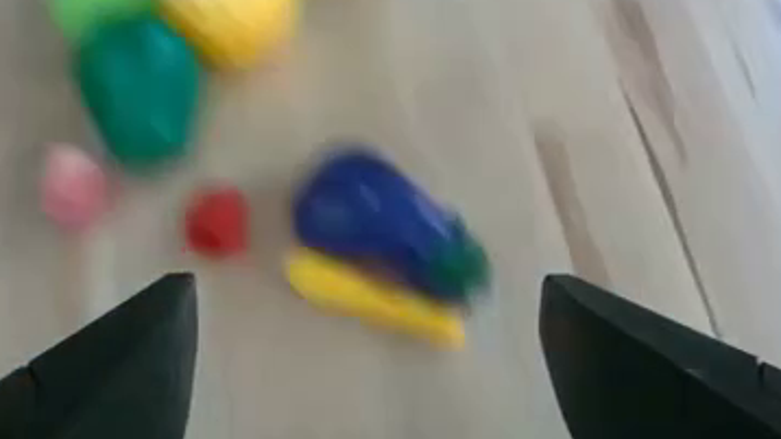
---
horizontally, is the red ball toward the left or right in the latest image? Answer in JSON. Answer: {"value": "left"}
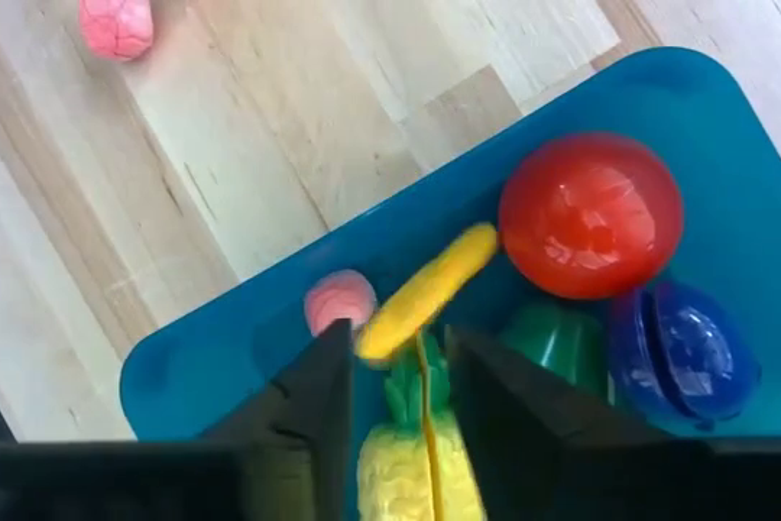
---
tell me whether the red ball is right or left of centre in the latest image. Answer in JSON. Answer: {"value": "right"}
